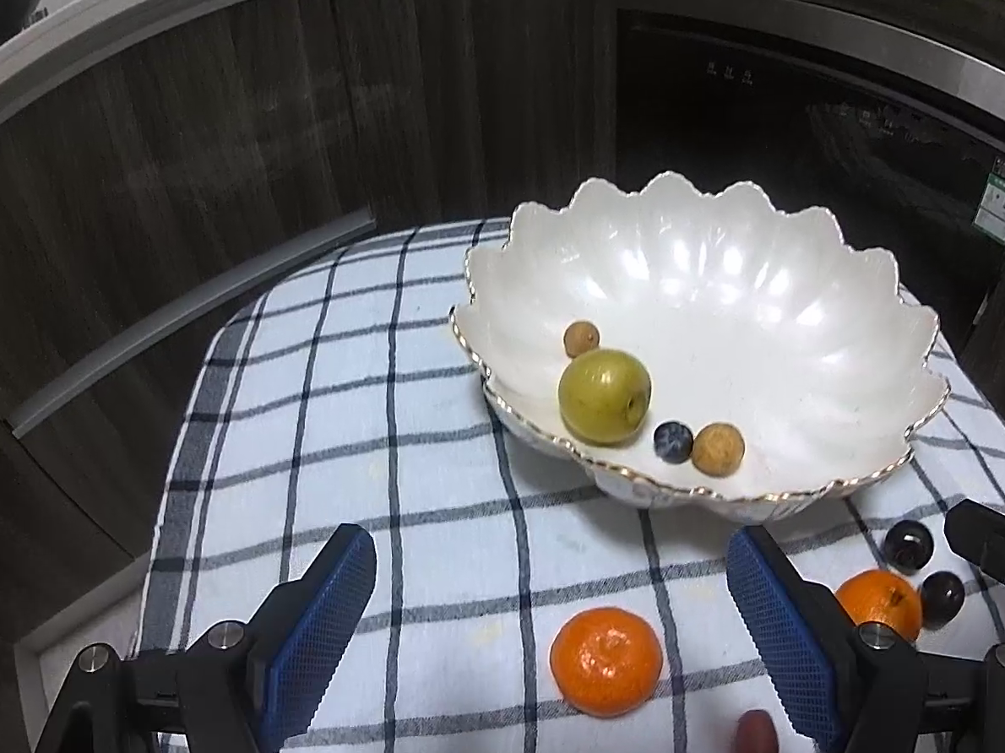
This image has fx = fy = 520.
**Which thirds line would the blueberry have to cross the centre of the frame to reach: right or left?
(1) left
(2) right**
1

**To tow the green apple farther from the red grape near (755, 742), which way should the robot drag it, right or left?
(1) right
(2) left**
2

**To slide the blueberry to the nearest side edge of the photo, which way should it move, right or left?
(1) right
(2) left**
1

